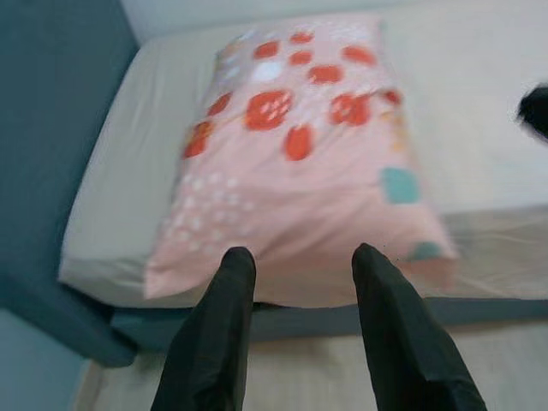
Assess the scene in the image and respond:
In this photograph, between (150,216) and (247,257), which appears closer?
(247,257)

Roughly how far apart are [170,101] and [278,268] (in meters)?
0.554

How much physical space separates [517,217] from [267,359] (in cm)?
61.8

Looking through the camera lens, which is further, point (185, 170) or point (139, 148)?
point (139, 148)

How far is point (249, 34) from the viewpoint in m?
0.718

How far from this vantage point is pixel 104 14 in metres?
0.891

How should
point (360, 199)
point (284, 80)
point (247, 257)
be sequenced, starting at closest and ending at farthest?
point (247, 257) → point (360, 199) → point (284, 80)

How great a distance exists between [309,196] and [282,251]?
0.083m

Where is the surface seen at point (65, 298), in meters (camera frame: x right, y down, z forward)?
(-0.399, 0.179, 0.647)

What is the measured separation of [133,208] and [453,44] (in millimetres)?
820

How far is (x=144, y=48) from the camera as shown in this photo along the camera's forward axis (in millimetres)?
1039

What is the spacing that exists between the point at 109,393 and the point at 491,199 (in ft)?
2.984

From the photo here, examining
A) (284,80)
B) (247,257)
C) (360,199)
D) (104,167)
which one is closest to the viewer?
(247,257)

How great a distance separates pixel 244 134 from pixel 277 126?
0.155 ft

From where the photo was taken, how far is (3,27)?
553 mm

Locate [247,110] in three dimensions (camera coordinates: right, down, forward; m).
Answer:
(-0.044, -0.136, 0.505)

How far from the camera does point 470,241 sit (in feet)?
1.787

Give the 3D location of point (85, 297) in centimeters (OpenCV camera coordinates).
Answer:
(-38.5, 18.8, 68.8)

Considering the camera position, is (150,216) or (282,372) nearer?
(150,216)

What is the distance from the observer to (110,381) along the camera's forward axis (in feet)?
2.754

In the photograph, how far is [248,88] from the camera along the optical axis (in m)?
0.541

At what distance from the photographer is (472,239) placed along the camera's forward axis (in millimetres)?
542

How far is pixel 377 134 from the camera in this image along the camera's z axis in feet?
1.497
